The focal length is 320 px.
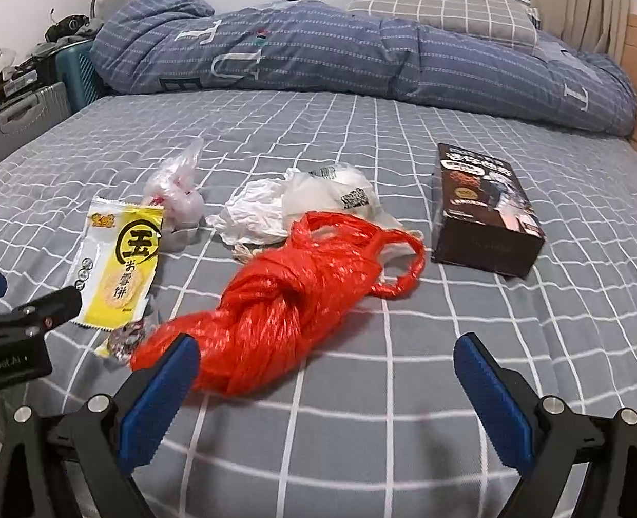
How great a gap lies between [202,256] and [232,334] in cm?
12.8

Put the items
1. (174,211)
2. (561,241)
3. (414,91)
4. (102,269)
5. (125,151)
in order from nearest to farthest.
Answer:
1. (102,269)
2. (174,211)
3. (561,241)
4. (125,151)
5. (414,91)

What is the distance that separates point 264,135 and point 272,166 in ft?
0.427

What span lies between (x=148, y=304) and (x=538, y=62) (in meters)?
1.000

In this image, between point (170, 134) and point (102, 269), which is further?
point (170, 134)

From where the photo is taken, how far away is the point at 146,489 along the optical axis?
0.113m

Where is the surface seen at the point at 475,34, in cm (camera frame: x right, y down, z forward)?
(43.6, -62.9, 64.3)

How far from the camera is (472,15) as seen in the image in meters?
0.640

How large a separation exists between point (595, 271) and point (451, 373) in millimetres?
231

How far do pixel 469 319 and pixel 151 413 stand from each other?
0.196 m

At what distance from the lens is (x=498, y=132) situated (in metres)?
0.576

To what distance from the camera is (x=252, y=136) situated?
46.1 centimetres

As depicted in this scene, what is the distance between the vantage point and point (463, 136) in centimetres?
53.0

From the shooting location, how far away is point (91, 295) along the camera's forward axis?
0.193 metres

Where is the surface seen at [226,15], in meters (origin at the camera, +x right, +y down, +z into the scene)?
(-0.270, -0.684, 0.673)

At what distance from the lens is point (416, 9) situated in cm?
69.0

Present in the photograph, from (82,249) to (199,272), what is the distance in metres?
0.103

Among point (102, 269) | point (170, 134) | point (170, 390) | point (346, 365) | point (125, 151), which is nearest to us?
point (170, 390)

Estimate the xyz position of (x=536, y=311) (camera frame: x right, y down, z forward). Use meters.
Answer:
(0.169, 0.042, 0.202)

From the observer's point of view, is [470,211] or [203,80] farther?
[203,80]

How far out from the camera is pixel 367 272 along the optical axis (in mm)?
167

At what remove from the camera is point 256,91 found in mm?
738

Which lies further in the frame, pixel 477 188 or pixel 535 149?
pixel 535 149
